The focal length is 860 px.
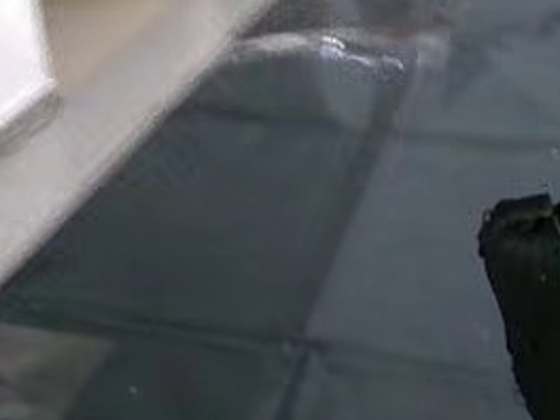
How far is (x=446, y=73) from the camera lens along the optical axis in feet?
2.044

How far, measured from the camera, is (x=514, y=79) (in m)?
0.610

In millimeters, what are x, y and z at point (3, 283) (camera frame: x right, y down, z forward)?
(-133, 36, 409)

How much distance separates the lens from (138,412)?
0.331 meters

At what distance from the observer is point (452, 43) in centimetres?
67.8

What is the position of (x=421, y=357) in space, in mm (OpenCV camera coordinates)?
(54, 57, 359)

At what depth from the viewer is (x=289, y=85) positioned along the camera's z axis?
0.616m

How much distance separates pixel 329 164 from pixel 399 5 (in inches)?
12.44

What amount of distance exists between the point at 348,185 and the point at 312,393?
168 millimetres

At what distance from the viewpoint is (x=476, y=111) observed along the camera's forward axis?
566 mm

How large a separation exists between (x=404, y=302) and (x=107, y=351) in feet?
0.424

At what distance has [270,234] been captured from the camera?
444 millimetres

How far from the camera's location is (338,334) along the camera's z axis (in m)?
0.373

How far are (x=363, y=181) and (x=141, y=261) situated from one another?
137mm

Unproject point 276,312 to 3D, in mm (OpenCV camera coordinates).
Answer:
(-2, 44, 387)

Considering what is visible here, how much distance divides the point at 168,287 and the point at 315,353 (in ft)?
0.263

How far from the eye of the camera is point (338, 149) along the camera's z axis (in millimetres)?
525

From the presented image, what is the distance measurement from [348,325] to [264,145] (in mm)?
184
